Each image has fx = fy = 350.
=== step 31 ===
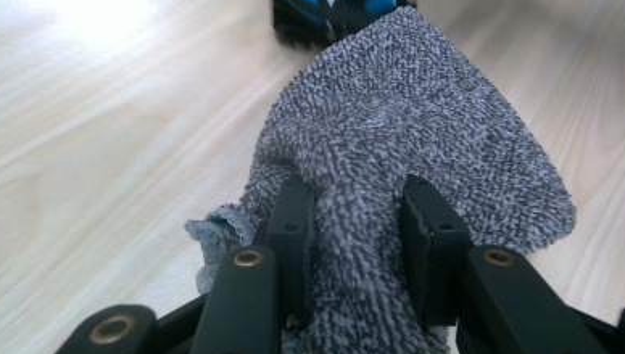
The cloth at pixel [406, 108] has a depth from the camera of 0.102 metres.
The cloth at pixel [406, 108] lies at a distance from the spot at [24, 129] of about 0.152 metres.
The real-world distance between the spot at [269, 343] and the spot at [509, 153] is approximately 0.085 metres.
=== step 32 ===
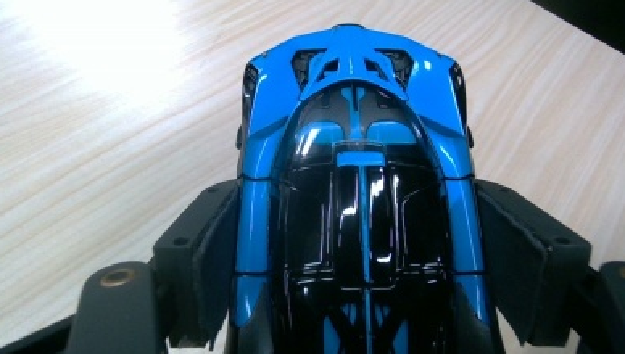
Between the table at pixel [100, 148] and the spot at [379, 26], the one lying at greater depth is the spot at [379, 26].
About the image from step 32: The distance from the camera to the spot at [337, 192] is 0.084 metres.
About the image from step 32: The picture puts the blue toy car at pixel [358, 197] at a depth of 0.083 metres.
